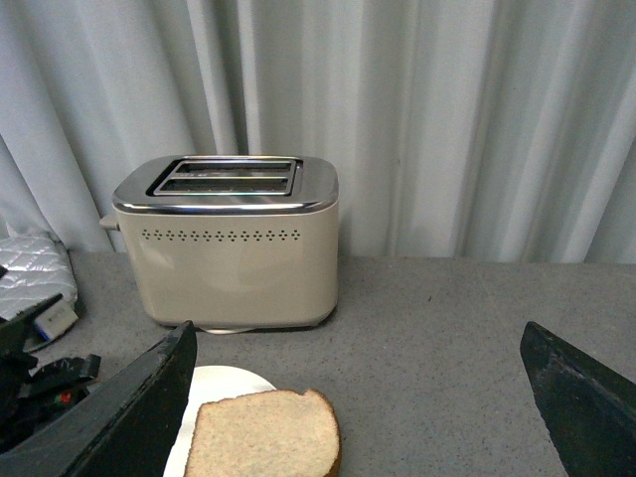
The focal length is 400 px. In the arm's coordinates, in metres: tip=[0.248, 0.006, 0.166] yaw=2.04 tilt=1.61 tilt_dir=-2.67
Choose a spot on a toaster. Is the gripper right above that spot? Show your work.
Toaster: at (231, 236)
Where the gripper would land: below the image
Error right in the image ≈ -0.105 m
Error up in the image ≈ 0.292 m
Image right, in the arm's axes = (cos(yaw), sin(yaw)) = (cos(2.04), sin(2.04)) = (-0.452, 0.892)
Image up, in the arm's axes = (-sin(yaw), cos(yaw)) = (-0.892, -0.452)
Move = error right × image right + error up × image up = -0.105 × (-0.452, 0.892) + 0.292 × (-0.892, -0.452) = (-0.213, -0.226) m
New position = tip + move = (0.248, 0.006) + (-0.213, -0.226) = (0.035, -0.220) m
Distance to move = √((-0.213)² + (-0.226)²) = 0.311 m
Lined up (within 0.02 m)? 0.311 ≥ 0.02, so no
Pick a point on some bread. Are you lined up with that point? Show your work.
Bread: at (270, 432)
Where the gripper would land: below the image
Error right in the image ≈ -0.058 m
Error up in the image ≈ 0.153 m
Image right, in the arm's axes = (cos(yaw), sin(yaw)) = (cos(2.04), sin(2.04)) = (-0.452, 0.892)
Image up, in the arm's axes = (-sin(yaw), cos(yaw)) = (-0.892, -0.452)
Move = error right × image right + error up × image up = -0.058 × (-0.452, 0.892) + 0.153 × (-0.892, -0.452) = (-0.110, -0.121) m
New position = tip + move = (0.248, 0.006) + (-0.110, -0.121) = (0.138, -0.115) m
Distance to move = √((-0.110)² + (-0.121)²) = 0.164 m
Lined up (within 0.02 m)? 0.164 ≥ 0.02, so no
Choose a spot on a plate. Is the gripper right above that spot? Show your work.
Plate: at (215, 383)
Where the gripper would land: below the image
Error right in the image ≈ -0.128 m
Error up in the image ≈ 0.224 m
Image right, in the arm's axes = (cos(yaw), sin(yaw)) = (cos(2.04), sin(2.04)) = (-0.452, 0.892)
Image up, in the arm's axes = (-sin(yaw), cos(yaw)) = (-0.892, -0.452)
Move = error right × image right + error up × image up = -0.128 × (-0.452, 0.892) + 0.224 × (-0.892, -0.452) = (-0.142, -0.215) m
New position = tip + move = (0.248, 0.006) + (-0.142, -0.215) = (0.106, -0.209) m
Distance to move = √((-0.142)² + (-0.215)²) = 0.258 m
Lined up (within 0.02 m)? 0.258 ≥ 0.02, so no
